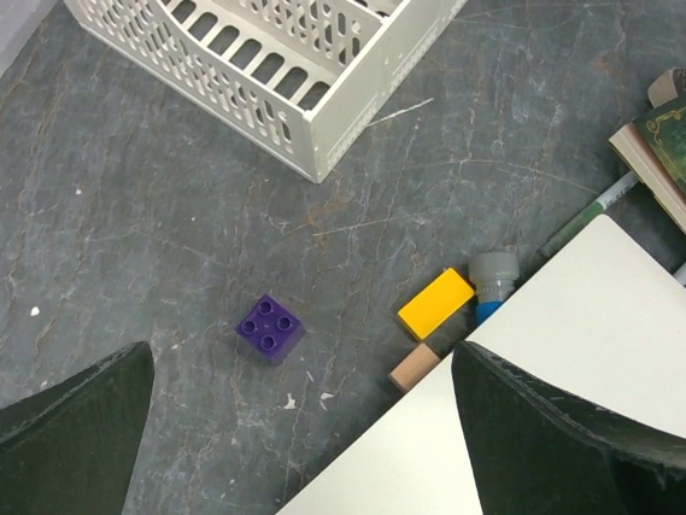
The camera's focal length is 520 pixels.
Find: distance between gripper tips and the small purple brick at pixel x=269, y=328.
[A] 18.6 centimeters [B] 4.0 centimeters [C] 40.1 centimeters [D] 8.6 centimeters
[A] 18.6 centimeters

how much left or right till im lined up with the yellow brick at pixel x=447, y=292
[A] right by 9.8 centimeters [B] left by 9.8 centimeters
[A] right by 9.8 centimeters

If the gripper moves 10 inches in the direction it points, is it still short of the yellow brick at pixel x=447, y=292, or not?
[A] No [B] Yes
[A] No

